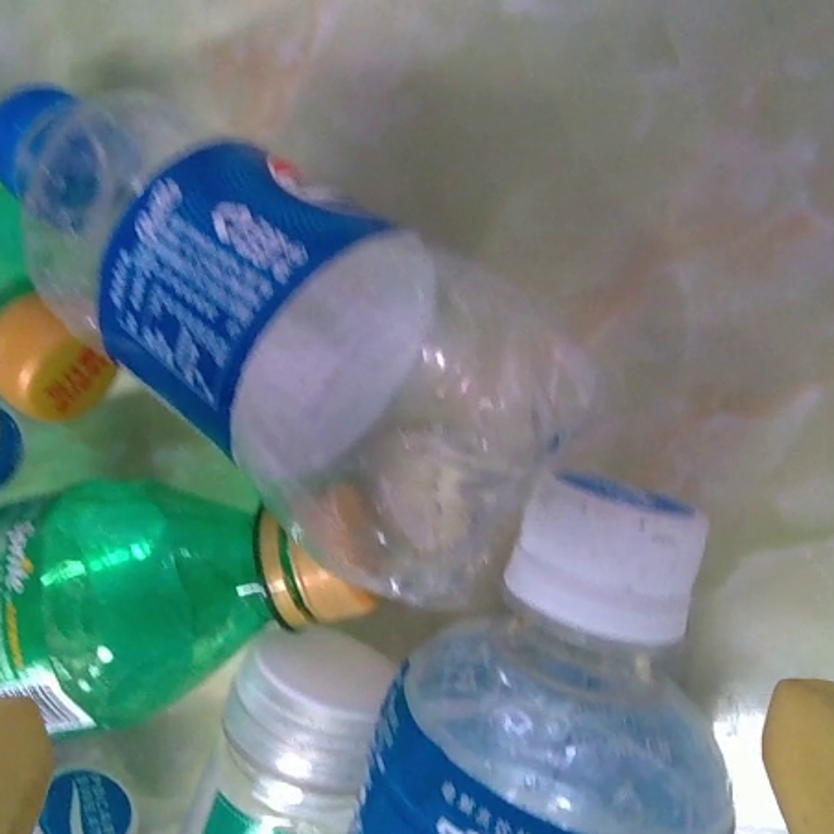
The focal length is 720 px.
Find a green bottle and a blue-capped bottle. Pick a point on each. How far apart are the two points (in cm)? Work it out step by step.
Green bottle: pixel (93, 600), depth ≈ 15.3 cm
Blue-capped bottle: pixel (392, 395), depth ≈ 11.6 cm
Gap in the image plane ≈ 7.6 cm
Depth gap = 15.3 − 11.6 = 3.7 cm
Distance = √(gap in the image plane² + depth gap²) = √(7.6² + 3.7²) = 8.5 cm
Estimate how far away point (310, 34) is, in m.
0.17
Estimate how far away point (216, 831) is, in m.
0.15
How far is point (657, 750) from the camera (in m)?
0.11
